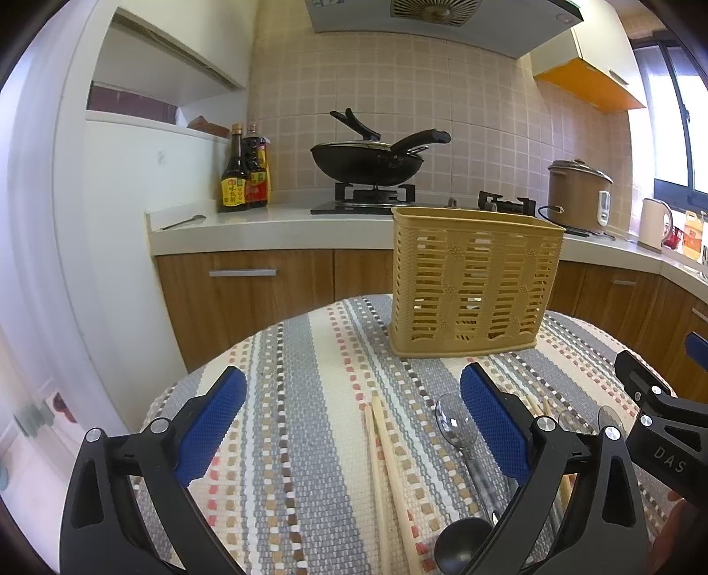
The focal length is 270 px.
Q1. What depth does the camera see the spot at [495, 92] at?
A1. Around 784 mm

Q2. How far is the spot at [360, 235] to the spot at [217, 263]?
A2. Around 278 mm

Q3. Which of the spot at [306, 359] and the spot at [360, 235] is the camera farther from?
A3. The spot at [360, 235]

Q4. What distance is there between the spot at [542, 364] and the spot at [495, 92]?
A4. Around 1129 mm

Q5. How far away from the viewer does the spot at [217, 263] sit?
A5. Around 479 mm

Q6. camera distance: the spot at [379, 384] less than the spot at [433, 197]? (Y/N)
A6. Y

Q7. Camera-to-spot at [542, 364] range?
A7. Around 244 mm

